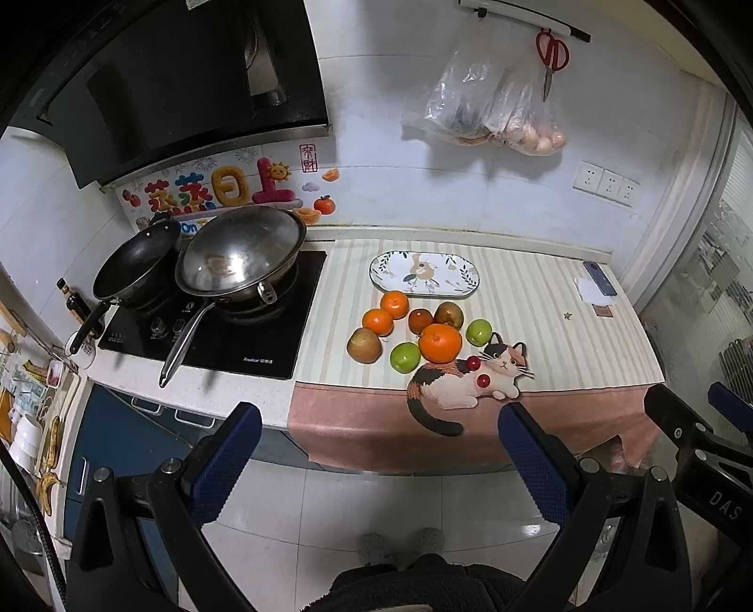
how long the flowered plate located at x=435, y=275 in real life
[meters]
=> 0.279 m
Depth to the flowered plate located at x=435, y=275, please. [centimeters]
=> 71.9 cm
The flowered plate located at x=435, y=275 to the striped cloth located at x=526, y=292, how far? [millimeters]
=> 255 mm
